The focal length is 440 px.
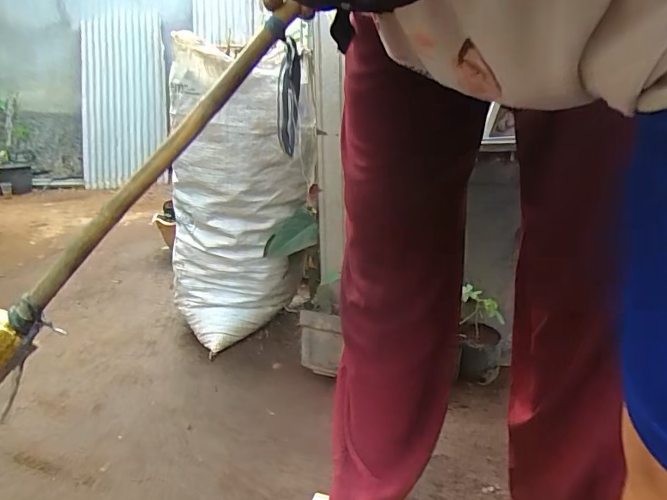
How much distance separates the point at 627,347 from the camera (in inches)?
8.96

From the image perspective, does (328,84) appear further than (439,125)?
Yes

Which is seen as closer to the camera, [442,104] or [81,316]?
[442,104]

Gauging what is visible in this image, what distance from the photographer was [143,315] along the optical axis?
4.262 feet

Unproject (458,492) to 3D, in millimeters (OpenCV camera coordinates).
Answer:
(197, 385, 709)

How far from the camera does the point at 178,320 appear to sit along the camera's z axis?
50.19 inches

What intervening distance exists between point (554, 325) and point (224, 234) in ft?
2.624

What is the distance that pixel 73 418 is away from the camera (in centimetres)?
83.3

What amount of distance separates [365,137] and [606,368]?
0.332 meters

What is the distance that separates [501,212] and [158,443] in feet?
2.734

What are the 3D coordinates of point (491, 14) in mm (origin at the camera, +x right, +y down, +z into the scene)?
(76, -114, 217)

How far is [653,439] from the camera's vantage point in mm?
212

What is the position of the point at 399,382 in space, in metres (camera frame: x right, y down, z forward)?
(0.077, 0.157, 0.526)

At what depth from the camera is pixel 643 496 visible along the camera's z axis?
22.9cm

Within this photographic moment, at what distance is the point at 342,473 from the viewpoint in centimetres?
55.6

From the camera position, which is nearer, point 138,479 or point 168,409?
point 138,479

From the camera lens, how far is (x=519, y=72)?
0.229 meters

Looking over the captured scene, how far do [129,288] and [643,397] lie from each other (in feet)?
5.142

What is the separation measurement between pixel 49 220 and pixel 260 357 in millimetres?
1988

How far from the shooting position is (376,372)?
52.7 centimetres

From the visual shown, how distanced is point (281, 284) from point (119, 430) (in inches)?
21.16

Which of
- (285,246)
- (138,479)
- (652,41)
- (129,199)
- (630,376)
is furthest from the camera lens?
(285,246)

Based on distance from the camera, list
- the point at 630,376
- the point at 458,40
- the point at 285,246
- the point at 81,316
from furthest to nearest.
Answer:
the point at 81,316 → the point at 285,246 → the point at 458,40 → the point at 630,376
